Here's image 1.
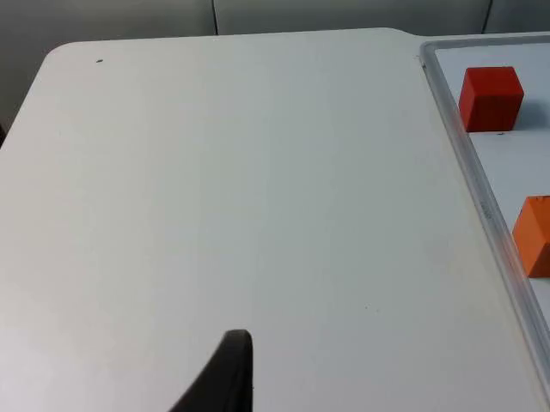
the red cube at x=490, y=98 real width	7 cm
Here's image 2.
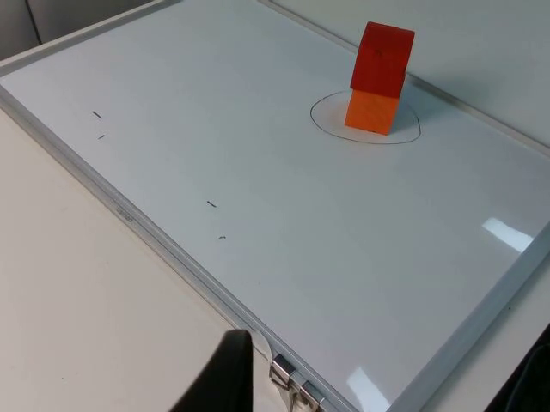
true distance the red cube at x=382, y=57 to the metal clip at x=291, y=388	32 cm
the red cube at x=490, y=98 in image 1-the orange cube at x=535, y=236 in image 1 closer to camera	The orange cube
